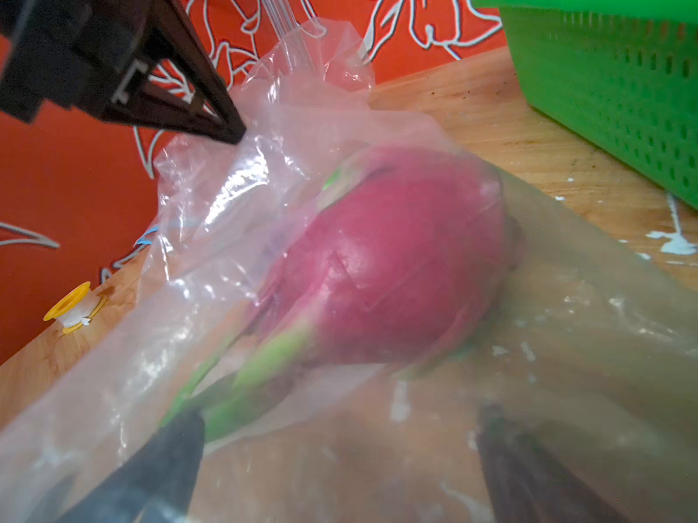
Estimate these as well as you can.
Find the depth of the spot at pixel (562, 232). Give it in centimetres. 16.6 centimetres
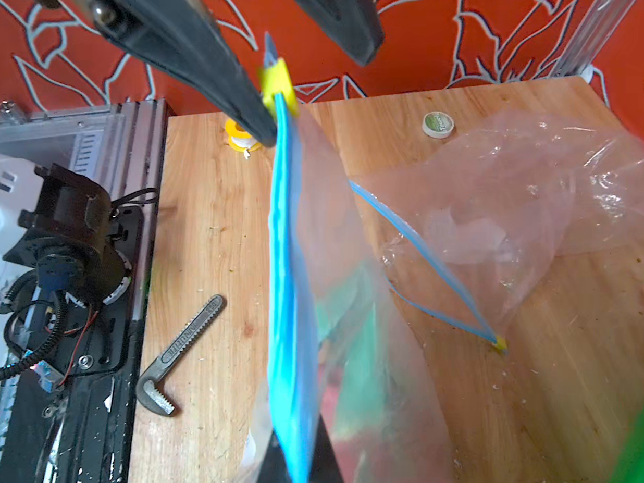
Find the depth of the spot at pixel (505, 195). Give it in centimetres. 49.9 centimetres
